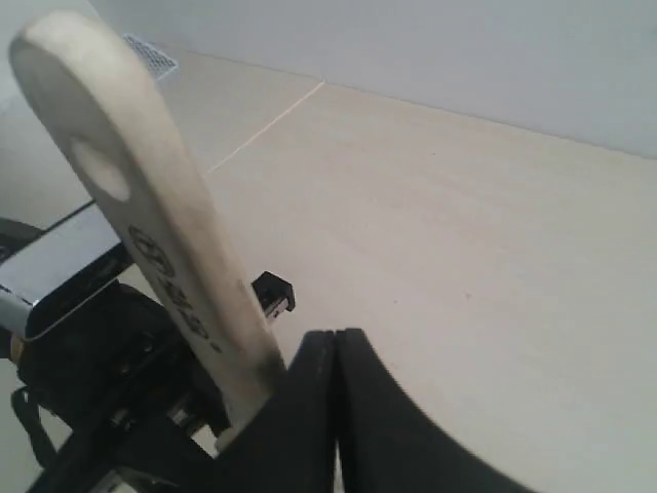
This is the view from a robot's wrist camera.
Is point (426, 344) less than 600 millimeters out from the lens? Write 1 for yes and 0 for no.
1
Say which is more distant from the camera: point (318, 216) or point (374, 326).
Point (318, 216).
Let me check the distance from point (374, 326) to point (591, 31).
About 296 millimeters.
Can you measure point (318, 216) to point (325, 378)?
About 487 millimeters.
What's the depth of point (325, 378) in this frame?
About 94 millimeters.
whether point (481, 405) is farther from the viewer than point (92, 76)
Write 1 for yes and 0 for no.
1
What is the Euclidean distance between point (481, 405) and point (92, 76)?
About 346 millimeters.
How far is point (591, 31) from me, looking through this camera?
About 405 millimeters.
